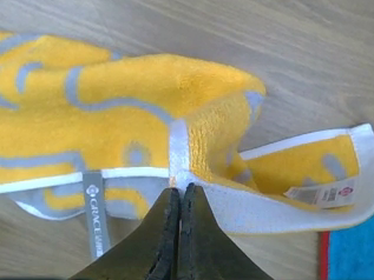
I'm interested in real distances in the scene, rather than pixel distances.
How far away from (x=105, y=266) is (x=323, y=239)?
0.882 ft

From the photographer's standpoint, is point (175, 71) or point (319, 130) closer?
point (175, 71)

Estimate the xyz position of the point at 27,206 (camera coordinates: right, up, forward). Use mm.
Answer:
(-111, -47, 329)

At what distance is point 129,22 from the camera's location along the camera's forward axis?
317mm

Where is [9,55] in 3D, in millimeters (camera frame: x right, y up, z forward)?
(-116, 55, 307)

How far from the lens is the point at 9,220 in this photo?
33.3cm

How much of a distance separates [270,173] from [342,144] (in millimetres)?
53

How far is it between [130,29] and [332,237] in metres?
0.20

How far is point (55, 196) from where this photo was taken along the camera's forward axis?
32.2cm

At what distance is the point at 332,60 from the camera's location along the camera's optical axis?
31.7cm

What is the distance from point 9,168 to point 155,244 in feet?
0.83

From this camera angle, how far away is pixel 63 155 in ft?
1.03

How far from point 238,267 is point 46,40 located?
26.5 cm

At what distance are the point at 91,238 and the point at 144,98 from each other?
3.96 inches

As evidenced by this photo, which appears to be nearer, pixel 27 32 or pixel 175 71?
pixel 175 71

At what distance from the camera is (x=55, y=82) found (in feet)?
0.97

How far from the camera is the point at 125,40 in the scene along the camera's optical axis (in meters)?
0.32

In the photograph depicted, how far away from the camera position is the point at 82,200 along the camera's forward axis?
0.32 meters

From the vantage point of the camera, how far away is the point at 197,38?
317 millimetres

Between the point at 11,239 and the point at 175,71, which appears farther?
the point at 11,239

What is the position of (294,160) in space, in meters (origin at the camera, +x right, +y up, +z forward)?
(0.074, -0.014, 0.318)
